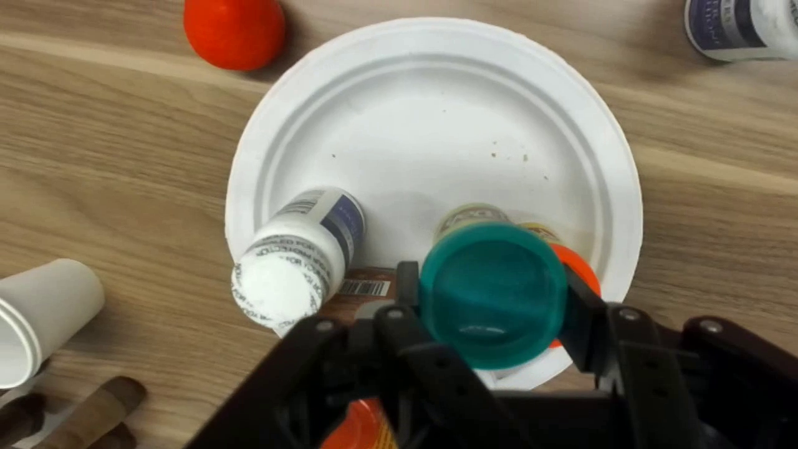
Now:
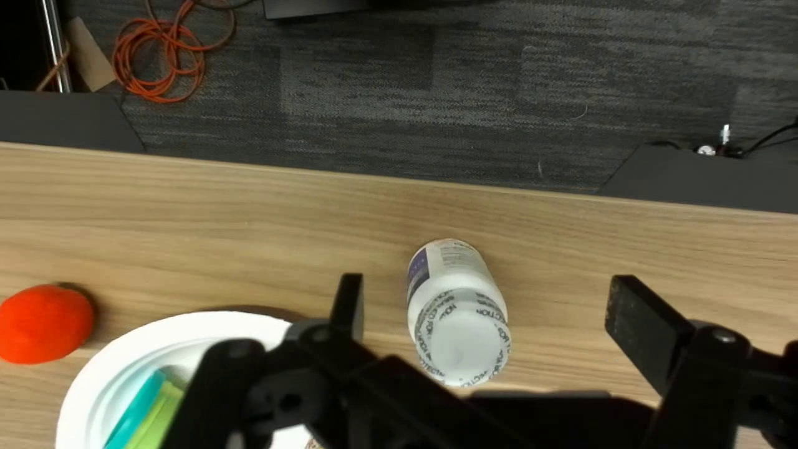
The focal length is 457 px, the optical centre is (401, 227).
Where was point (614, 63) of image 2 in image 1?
out of view
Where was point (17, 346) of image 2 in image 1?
[219, 18]
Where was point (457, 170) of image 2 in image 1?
hidden
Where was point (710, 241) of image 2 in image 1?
out of view
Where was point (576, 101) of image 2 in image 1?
hidden
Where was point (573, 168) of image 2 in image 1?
hidden
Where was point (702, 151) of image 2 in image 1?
out of view
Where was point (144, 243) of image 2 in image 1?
out of view
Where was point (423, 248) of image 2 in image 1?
out of view
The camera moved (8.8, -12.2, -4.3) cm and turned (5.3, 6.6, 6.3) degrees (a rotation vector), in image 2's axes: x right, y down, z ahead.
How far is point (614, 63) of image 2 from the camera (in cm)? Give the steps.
Same point in image 1: out of view, so can't triangulate
Depth by eye ≈ 133.4 cm
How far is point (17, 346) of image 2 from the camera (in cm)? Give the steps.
Same point in image 1: (219, 18)
Lens distortion: small
Corrected for the turn = (219, 18) rotated by (-5.3, -6.6, -6.3) degrees = (142, 81)
Parallax in y = 81 - 346 = -265 px
Pixels from centre = 81 - 227 = -146 px
Depth = (focal length * move down - pixels from centre * move ahead) / parallax = (457 * (-12.2) - (-146) * (-4.3)) / (-265) = (-5575.4 - 627.8) / (-265) = -6203.2 / (-265) = 23.4 cm
